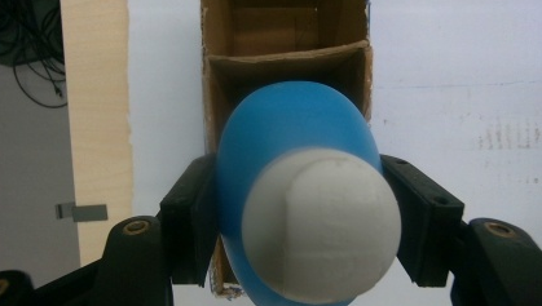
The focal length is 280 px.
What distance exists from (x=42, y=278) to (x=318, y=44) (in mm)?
1335

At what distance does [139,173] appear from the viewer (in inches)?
13.51

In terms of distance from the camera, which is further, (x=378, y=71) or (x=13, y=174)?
(x=13, y=174)

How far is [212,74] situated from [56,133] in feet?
3.75

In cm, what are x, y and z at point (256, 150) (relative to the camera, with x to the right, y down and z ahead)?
(-0.4, -0.1, 8.1)

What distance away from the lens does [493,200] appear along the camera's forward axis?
0.33 meters

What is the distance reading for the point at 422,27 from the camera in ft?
1.07

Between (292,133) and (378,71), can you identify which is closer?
(292,133)

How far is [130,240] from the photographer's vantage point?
2.47 inches

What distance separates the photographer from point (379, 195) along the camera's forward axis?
0.209ft

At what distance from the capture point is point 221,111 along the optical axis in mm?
201

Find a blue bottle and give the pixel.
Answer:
[290, 147]

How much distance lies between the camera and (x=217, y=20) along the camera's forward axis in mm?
203

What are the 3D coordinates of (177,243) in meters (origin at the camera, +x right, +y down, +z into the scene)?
(-0.024, 0.023, 0.072)

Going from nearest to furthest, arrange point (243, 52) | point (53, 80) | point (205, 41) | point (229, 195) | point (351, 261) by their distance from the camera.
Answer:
1. point (351, 261)
2. point (229, 195)
3. point (205, 41)
4. point (243, 52)
5. point (53, 80)

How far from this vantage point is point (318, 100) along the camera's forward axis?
0.09 m

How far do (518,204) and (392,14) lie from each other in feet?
0.89

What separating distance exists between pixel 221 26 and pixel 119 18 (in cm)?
19.7
